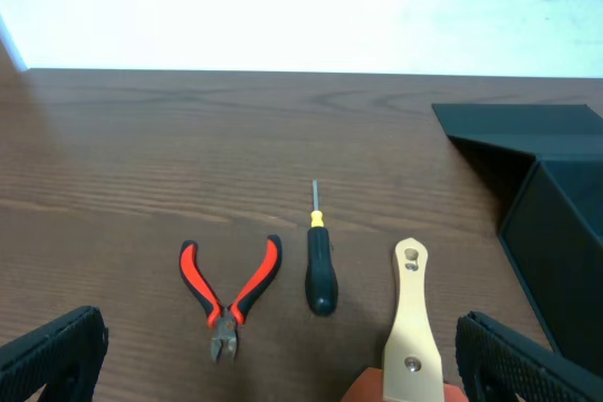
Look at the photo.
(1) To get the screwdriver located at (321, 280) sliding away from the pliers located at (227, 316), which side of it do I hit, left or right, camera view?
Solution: Left.
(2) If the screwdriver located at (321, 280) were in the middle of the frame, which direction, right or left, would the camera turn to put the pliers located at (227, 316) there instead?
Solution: Left.
